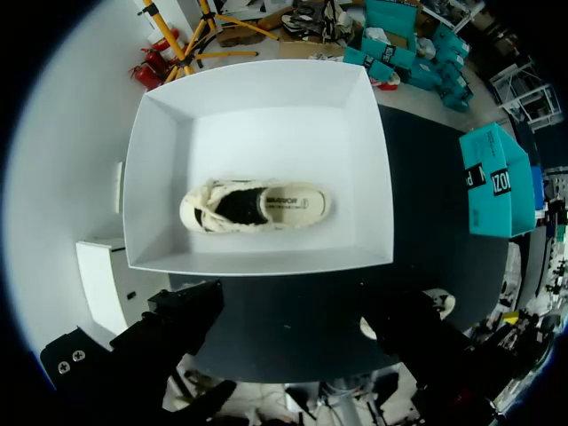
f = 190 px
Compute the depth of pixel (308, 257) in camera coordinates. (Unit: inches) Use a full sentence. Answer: Pixel (308, 257) has a depth from the camera of 10.9 inches.
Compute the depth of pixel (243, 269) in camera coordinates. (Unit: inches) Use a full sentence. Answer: Pixel (243, 269) has a depth from the camera of 8.8 inches.
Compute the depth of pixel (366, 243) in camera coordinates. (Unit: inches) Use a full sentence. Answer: Pixel (366, 243) has a depth from the camera of 11.4 inches.
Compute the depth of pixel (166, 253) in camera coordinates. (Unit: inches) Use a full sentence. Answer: Pixel (166, 253) has a depth from the camera of 12.3 inches.
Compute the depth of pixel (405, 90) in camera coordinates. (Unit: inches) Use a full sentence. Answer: Pixel (405, 90) has a depth from the camera of 43.5 inches.
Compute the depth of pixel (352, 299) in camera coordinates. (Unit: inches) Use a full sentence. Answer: Pixel (352, 299) has a depth from the camera of 13.7 inches.
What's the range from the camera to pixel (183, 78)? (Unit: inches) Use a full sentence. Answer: The estimated depth of pixel (183, 78) from the camera is 7.9 inches.
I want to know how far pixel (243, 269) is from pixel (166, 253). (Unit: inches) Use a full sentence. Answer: The 3D distance between pixel (243, 269) and pixel (166, 253) comes to 8.3 inches.
